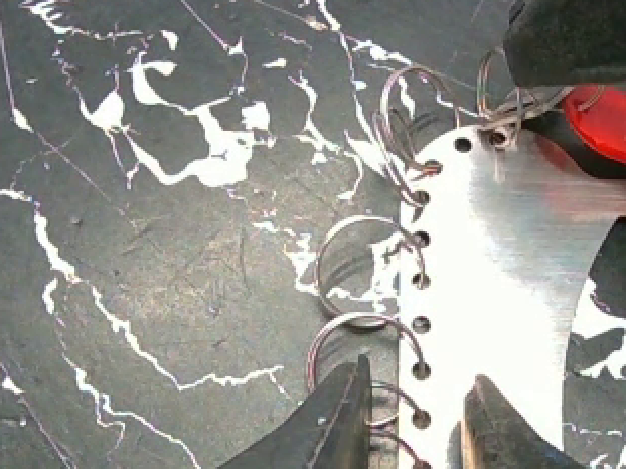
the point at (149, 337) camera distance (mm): 168
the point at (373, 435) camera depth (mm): 155
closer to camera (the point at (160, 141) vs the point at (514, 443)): point at (514, 443)
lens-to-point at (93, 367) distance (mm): 166
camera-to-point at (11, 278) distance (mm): 176
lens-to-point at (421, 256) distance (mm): 170
